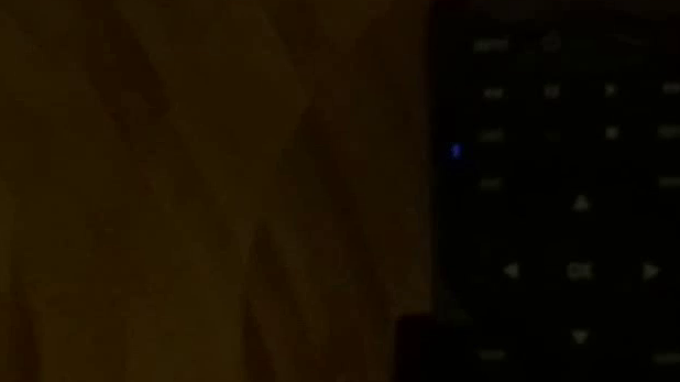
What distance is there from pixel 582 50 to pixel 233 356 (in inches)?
3.79

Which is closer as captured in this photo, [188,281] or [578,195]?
[578,195]

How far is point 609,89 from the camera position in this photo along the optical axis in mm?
140

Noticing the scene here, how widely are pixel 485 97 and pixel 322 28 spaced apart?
0.04 m

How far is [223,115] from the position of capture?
0.17m

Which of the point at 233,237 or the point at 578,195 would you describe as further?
the point at 233,237

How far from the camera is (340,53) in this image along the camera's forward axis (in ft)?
0.52

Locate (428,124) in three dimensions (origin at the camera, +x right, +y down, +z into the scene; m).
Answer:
(0.018, -0.013, 0.159)

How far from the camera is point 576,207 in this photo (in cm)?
14.1

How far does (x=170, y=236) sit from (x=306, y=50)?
0.05 metres

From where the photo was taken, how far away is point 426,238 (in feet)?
0.54

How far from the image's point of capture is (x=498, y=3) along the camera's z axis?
0.473 ft

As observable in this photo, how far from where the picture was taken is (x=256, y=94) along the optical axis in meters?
0.16

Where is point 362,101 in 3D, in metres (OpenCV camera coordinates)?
(0.005, -0.017, 0.162)

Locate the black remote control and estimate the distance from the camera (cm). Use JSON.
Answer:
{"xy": [580, 192], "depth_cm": 14.1}

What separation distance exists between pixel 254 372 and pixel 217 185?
0.04m

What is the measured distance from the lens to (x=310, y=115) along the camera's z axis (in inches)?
6.46
